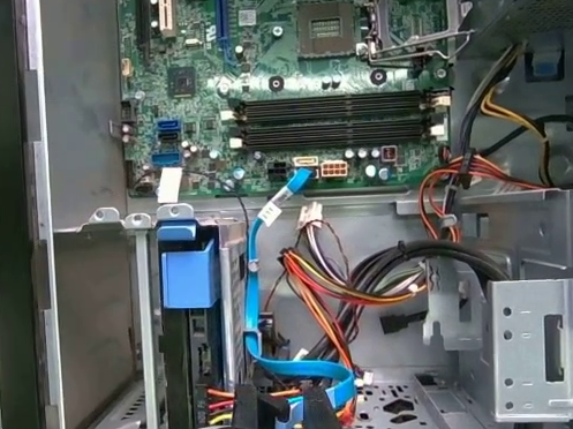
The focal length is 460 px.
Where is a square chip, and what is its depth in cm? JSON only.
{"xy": [324, 22], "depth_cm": 33.6}
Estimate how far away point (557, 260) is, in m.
0.201
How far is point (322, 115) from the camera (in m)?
0.334
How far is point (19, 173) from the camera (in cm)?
20.0
